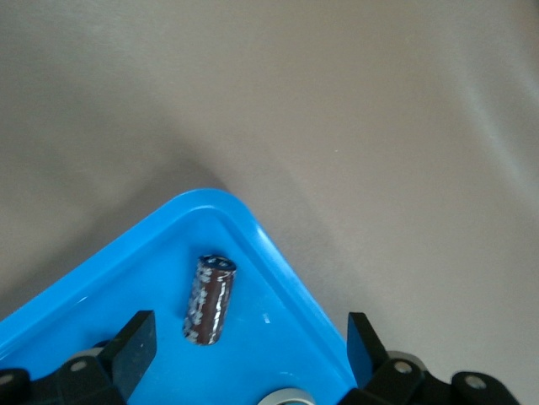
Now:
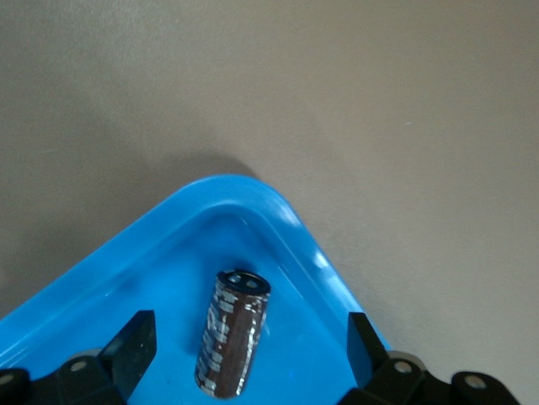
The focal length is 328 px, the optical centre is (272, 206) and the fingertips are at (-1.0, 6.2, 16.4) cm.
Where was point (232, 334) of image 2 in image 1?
[209, 298]
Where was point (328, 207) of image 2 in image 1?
[279, 210]
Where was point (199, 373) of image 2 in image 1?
[185, 328]
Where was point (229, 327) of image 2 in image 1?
[207, 292]
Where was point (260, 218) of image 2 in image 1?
[231, 220]
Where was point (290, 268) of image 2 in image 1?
[253, 257]
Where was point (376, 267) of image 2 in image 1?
[316, 255]
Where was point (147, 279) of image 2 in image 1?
[147, 262]
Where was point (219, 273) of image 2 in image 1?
[200, 257]
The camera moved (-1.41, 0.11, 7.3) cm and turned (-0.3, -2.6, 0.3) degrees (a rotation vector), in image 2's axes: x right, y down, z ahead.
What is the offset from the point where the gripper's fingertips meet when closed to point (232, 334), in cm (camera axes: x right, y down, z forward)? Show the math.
Match in image 1: (209, 298)
Lens distortion: small
With the camera's turn undone = (209, 298) rotated by (0.3, 2.6, -0.3) degrees = (225, 296)
Disparity in y = 296 − 334 = -38 px
Pixels from centre = 296 − 206 = 90 px
Depth = (focal length × move down − pixels from centre × move ahead) / disparity = (328 × 0.11 − 90 × 7.3) / (-38) = (36.08 − 657) / (-38) = -620.92 / (-38) = 16.3 cm
Right of the camera = (x − centre x) × depth / focal length = (232 − 272) × 16.3 / 328 = -2.0 cm
Down from the camera = (y − centre y) × depth / focal length = (334 − 206) × 16.3 / 328 = 6.4 cm
From the fingertips = (right, down, depth) − fingertips = (-2.0, 6.4, 16.3) − (-1.0, 6.2, 16.4) = (-1.0, 0.2, -0.1) cm
Between the fingers? yes
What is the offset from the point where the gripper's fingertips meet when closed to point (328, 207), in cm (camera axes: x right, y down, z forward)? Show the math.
Match in image 1: (279, 210)
Lens distortion: small
With the camera's turn undone = (279, 210) rotated by (0.3, 2.6, -0.3) degrees = (294, 208)
Disparity in x = 294 − 328 = -34 px
Pixels from centre = 294 − 272 = 22 px
Depth = (focal length × move right − pixels from centre × move ahead) / disparity = (328 × (-1.41) − 22 × 7.3) / (-34) = (-462.48 − 160.6) / (-34) = -623.08 / (-34) = 18.3 cm
Right of the camera = (x − centre x) × depth / focal length = (328 − 272) × 18.3 / 328 = 3.1 cm
Down from the camera = (y − centre y) × depth / focal length = (207 − 206) × 18.3 / 328 = 0.1 cm
From the fingertips = (right, down, depth) − fingertips = (3.1, 0.1, 18.3) − (-1.0, 6.2, 16.4) = (4.1, -6.1, 1.9) cm
Between the fingers? no
